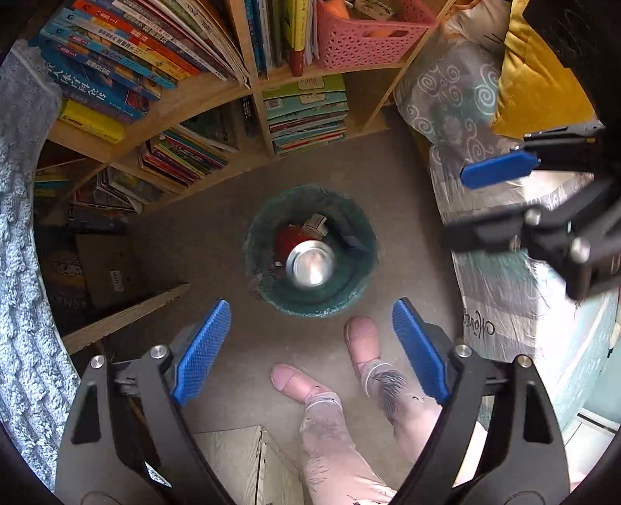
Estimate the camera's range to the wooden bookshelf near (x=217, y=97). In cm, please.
30.5 cm
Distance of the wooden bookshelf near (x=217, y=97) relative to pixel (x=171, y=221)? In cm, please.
48.2 cm
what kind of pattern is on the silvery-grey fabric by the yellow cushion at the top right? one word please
swirls
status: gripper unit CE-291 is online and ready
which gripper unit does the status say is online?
the status says gripper unit CE-291 is online.
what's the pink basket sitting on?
it's sitting on a shelf of the wooden bookshelf.
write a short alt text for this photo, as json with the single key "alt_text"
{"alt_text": "view from above of a small room, with black and blue gripper jaws in front and someone's feet on the floor"}
